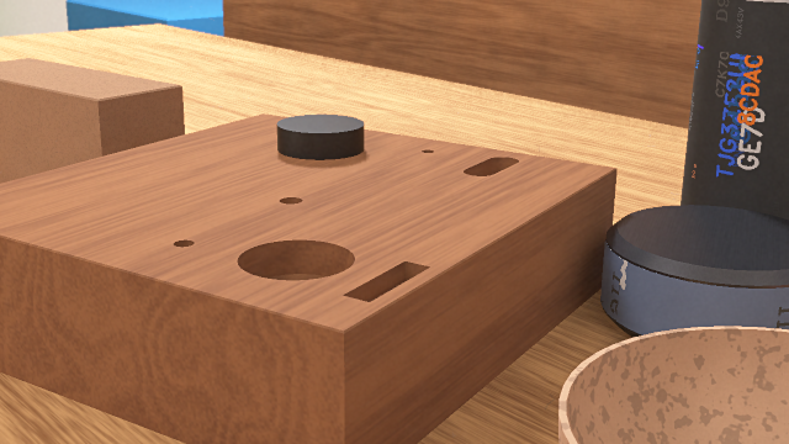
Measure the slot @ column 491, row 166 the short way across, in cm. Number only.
1.3

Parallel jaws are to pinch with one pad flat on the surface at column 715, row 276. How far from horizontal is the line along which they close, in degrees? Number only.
44

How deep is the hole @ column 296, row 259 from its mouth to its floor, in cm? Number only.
1.2

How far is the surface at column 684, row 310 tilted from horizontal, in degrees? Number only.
90

